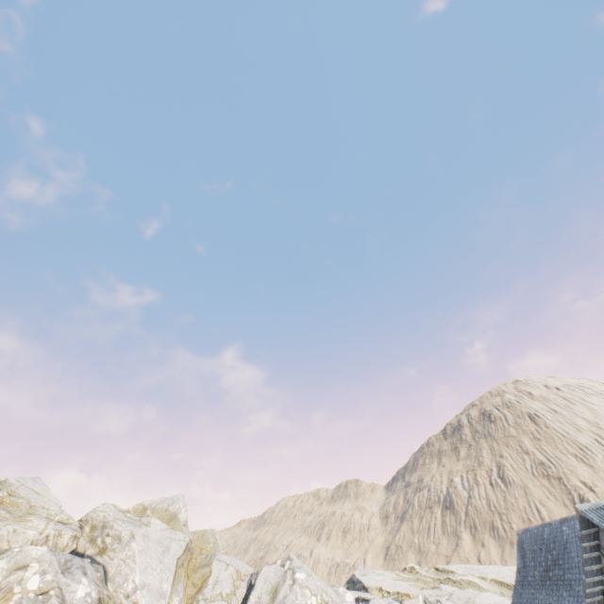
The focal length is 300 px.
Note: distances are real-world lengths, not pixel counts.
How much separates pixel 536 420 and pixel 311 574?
270 ft

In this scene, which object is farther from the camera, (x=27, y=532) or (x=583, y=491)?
(x=583, y=491)

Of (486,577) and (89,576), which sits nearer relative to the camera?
(89,576)

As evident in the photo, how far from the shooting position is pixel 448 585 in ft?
90.1

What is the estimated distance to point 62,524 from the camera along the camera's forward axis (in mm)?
19594

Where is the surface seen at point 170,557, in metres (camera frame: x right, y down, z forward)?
(-8.56, 16.59, 19.62)

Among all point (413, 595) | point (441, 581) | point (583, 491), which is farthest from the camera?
point (583, 491)

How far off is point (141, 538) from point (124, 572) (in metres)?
2.01

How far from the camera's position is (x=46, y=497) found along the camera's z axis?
21.2m

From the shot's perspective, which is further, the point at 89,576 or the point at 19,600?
the point at 89,576

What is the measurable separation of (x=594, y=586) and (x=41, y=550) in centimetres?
2532

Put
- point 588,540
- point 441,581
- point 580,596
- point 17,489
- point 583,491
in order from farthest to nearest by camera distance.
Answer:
1. point 583,491
2. point 441,581
3. point 17,489
4. point 580,596
5. point 588,540

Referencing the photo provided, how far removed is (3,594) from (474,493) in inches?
3158

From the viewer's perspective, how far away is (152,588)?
1720 cm

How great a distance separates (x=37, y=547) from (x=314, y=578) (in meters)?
16.5

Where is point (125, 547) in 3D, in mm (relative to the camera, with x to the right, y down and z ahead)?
(-10922, 15175, 18641)

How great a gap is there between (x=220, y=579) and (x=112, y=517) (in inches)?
333

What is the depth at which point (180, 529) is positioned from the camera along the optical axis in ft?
72.9

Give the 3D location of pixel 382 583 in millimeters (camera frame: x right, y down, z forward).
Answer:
(7452, 26017, 27891)

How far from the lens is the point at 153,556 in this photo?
62.0ft

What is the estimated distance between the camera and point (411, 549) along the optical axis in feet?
216

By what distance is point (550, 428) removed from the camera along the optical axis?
2842 inches

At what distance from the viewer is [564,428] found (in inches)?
2771
